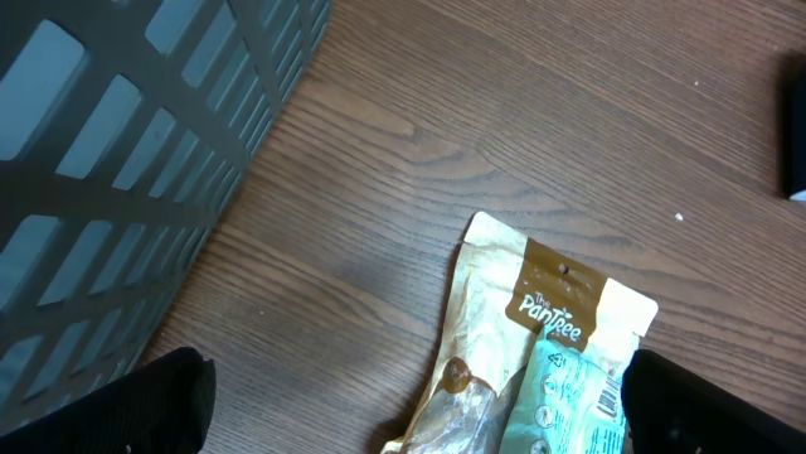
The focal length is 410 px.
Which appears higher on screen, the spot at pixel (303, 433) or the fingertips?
the fingertips

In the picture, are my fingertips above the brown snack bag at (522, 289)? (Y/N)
N

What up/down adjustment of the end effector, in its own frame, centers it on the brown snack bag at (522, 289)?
3.5 in down

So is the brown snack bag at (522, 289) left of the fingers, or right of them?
right

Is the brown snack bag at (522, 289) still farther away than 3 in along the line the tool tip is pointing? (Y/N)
Y

